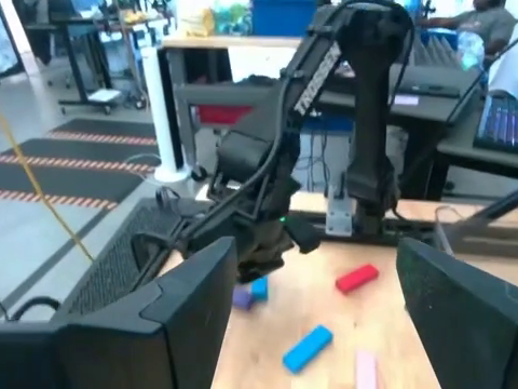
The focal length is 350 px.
Moving the pink bar the least distance sideways to touch a side border, which border, right or left, would it touch?
Answer: right
If the gripper swept sideways toward the pink bar, which of its sides, left or right, would the gripper reach last, as seen from the camera?
Answer: right
